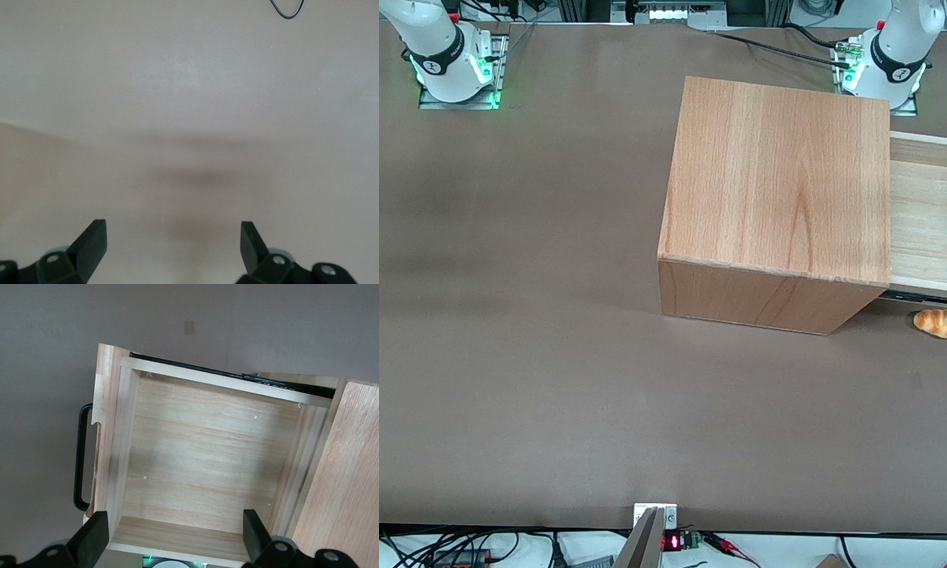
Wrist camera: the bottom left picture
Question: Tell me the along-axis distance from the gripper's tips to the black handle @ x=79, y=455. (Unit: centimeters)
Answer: around 16.3 cm

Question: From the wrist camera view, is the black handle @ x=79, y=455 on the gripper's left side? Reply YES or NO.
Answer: YES

